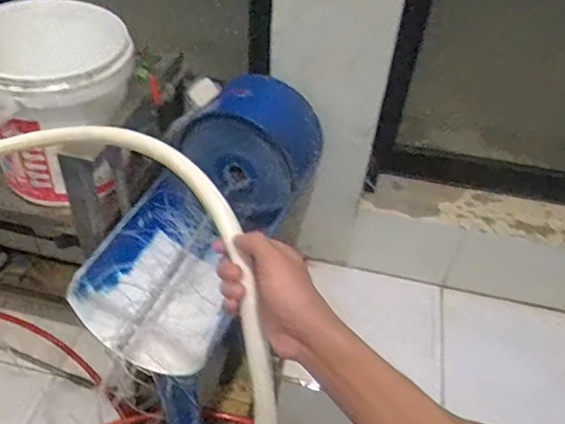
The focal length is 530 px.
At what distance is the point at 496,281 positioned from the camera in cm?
154.5

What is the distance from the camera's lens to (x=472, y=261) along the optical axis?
1528mm

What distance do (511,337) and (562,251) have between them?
0.867ft

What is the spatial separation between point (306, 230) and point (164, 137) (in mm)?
544

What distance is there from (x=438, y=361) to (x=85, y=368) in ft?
3.42

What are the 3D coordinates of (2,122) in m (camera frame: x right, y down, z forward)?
(-0.496, -0.158, 0.902)

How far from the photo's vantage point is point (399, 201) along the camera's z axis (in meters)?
1.47

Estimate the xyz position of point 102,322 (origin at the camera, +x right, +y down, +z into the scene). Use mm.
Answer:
(-342, 211, 982)

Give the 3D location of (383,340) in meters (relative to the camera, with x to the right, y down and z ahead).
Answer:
(0.294, 0.376, 1.572)

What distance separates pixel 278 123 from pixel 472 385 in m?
0.91

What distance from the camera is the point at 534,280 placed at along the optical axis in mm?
1509

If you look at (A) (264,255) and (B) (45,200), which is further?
(B) (45,200)

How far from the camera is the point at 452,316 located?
4.904ft

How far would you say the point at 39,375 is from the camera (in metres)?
1.56

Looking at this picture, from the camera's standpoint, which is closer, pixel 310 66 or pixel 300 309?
pixel 300 309

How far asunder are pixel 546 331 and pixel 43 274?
158.6 cm

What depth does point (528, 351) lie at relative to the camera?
4.760 ft

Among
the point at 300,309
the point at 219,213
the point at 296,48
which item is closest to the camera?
the point at 300,309

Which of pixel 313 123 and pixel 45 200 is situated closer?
pixel 45 200

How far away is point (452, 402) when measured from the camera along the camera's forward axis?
4.893 ft

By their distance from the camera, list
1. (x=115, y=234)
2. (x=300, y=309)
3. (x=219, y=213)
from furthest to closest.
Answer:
(x=115, y=234)
(x=219, y=213)
(x=300, y=309)

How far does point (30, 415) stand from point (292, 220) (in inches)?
37.24

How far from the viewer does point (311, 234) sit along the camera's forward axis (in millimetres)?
1554
